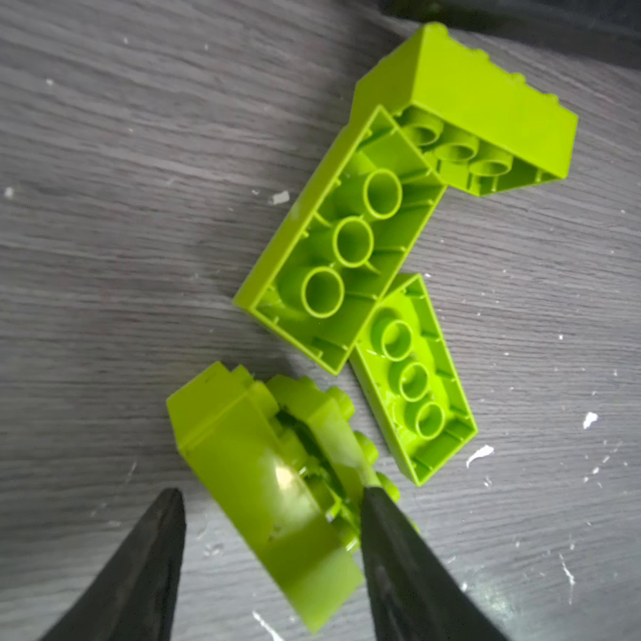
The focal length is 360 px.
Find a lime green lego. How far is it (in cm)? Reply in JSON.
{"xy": [492, 132], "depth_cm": 10.1}
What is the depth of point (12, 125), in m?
0.088
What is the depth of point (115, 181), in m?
0.097
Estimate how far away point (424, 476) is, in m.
0.128
